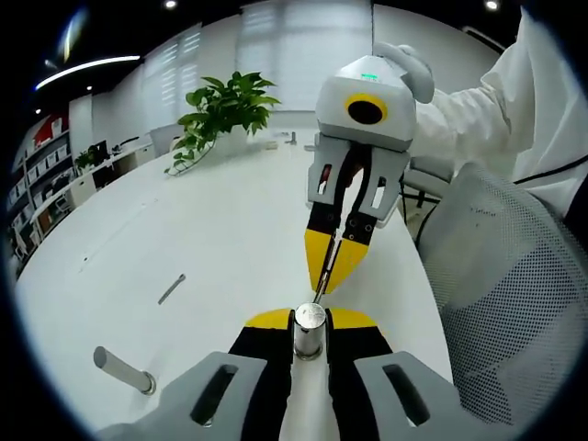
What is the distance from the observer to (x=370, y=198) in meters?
0.142

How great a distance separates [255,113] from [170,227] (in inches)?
24.01

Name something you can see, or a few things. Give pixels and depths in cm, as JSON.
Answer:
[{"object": "leafy plant", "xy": [224, 101], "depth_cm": 54.9}]

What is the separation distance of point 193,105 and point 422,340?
0.961 meters

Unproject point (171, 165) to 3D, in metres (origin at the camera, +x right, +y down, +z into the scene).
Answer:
(-0.593, -0.258, 0.678)

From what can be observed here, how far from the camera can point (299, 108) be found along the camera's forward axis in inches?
81.81

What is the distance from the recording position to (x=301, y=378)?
0.407 feet

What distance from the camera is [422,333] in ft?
0.496

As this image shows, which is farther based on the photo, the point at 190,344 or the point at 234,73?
the point at 234,73

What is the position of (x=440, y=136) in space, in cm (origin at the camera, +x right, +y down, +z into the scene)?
(15.6, -10.2, 16.8)

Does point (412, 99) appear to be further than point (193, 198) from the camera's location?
No

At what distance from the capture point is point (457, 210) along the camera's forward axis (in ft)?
0.703

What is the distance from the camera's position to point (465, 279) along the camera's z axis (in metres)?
0.178

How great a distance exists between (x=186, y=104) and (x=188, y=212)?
3.153m

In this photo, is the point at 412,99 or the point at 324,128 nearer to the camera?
the point at 412,99

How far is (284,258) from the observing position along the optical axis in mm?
249

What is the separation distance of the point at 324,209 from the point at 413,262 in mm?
180

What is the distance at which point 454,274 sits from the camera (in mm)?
196
